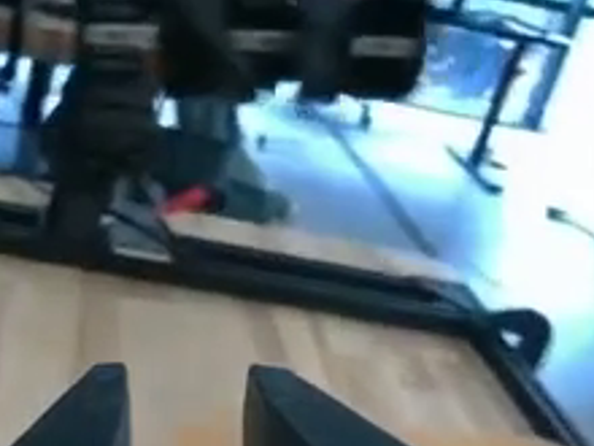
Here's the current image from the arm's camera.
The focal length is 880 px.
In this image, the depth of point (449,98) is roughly 4.64 metres.
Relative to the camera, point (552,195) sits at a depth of 4.25 metres.
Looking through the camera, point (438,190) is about 4.23 metres away.
